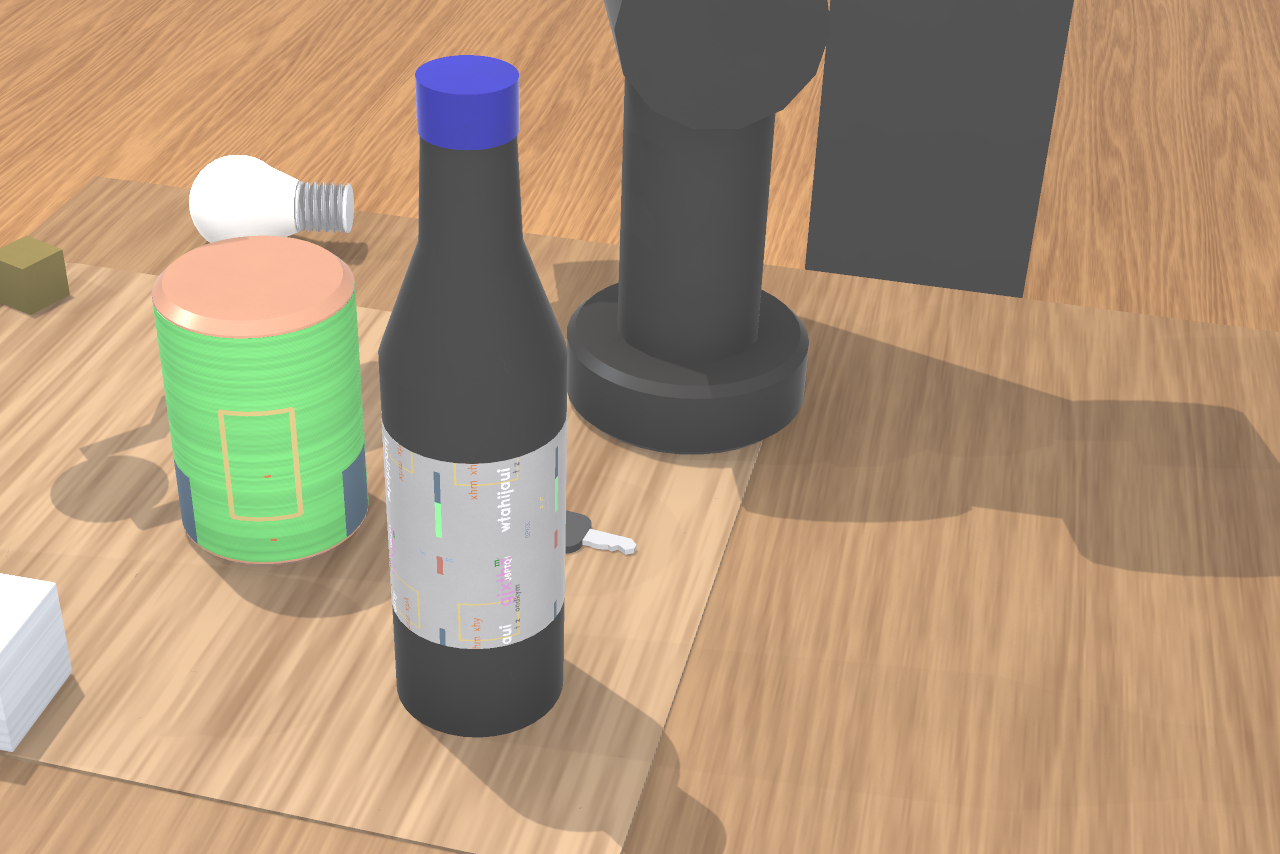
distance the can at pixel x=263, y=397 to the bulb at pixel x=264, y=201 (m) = 0.26
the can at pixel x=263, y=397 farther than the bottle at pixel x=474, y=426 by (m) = 0.10
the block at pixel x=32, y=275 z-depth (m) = 0.84
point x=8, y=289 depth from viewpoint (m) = 0.85
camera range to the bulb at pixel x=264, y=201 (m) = 0.88
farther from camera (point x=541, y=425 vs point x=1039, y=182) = point x=1039, y=182
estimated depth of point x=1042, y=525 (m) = 0.73
